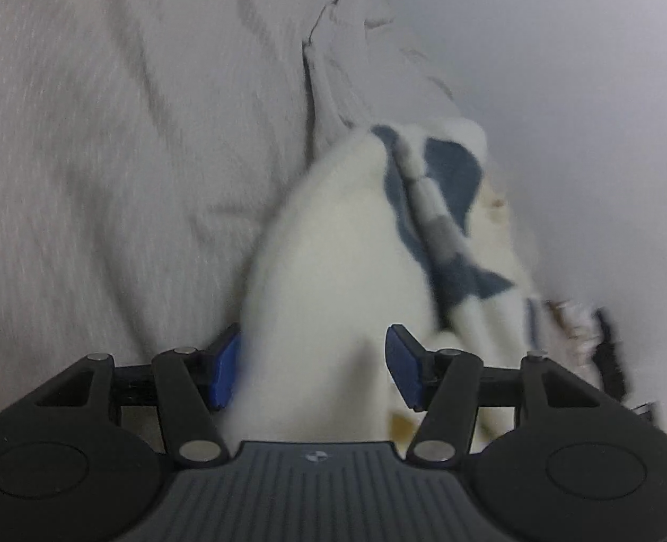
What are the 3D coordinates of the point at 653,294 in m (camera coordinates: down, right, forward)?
(0.112, 1.172, 1.094)

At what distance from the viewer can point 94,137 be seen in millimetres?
127

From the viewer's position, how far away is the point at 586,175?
1.043 meters

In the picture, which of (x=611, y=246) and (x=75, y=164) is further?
(x=611, y=246)

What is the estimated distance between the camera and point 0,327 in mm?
85

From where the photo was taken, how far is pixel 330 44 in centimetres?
32.8

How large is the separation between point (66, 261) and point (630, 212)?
1.416 metres

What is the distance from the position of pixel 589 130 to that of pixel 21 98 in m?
1.291

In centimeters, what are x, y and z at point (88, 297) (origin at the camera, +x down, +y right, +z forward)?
(1.0, -8.2, 11.5)

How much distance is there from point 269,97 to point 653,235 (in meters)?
1.368

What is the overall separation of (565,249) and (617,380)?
518 mm

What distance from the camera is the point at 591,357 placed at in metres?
1.109

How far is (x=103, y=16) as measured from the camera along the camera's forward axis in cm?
13.9

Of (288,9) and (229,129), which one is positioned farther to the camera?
(288,9)

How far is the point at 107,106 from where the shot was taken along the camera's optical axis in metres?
0.135

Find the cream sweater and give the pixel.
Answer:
(334, 253)

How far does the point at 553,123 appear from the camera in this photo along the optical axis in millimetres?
1008
